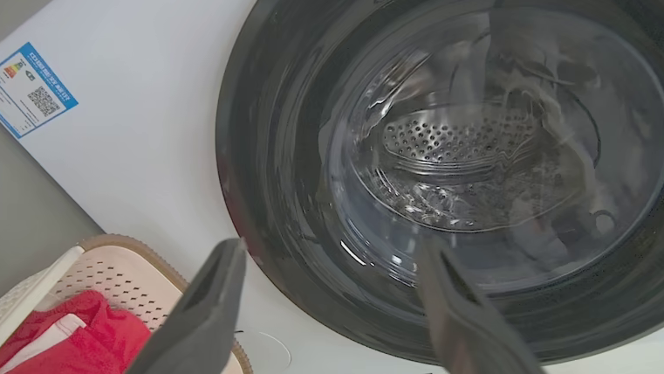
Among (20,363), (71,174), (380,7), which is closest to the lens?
(380,7)

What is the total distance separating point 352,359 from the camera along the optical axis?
60.6 cm

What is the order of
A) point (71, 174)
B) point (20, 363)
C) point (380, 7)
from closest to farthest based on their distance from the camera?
point (380, 7) → point (20, 363) → point (71, 174)

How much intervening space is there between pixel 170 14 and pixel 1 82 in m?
0.223

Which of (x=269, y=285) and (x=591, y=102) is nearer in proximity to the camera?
(x=591, y=102)

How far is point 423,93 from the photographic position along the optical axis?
384 millimetres

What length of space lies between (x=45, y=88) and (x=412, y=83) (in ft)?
1.187

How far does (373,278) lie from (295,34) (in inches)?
10.72

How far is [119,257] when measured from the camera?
17.07 inches

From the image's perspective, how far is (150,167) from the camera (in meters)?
0.457

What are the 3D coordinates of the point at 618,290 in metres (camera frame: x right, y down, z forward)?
(0.277, 0.100, 0.405)

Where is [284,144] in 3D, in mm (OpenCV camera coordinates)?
(-42, -38, 380)

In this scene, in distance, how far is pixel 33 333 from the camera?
1.338 ft

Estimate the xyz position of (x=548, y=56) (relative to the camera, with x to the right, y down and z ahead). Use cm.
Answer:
(17.0, -10.3, 33.2)

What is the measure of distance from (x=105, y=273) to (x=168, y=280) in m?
0.066

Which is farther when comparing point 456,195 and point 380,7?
point 456,195

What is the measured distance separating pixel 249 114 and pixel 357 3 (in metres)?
0.126

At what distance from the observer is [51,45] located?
39.2 cm

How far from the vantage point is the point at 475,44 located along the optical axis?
335 mm

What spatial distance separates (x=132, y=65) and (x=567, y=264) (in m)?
0.466

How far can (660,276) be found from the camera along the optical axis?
383mm

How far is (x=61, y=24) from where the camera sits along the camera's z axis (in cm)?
37.8

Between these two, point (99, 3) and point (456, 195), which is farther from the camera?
point (456, 195)
